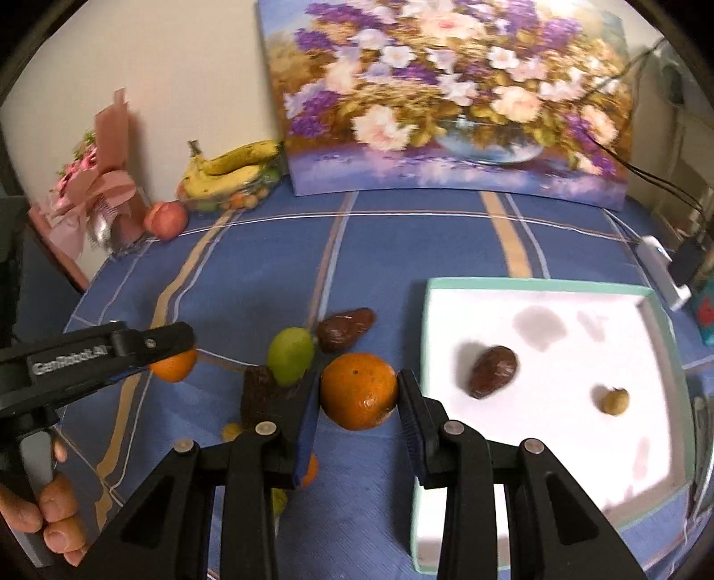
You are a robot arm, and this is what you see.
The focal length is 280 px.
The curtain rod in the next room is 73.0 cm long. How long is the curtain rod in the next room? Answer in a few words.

73.0 cm

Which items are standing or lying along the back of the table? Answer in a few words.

Bouquet, red fruit, fruit bowl, painting

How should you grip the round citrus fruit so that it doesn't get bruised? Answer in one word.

Gently

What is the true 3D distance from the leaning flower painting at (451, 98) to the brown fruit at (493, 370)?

I'd say 34.5 centimeters.

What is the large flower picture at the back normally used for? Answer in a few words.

Decorating a wall

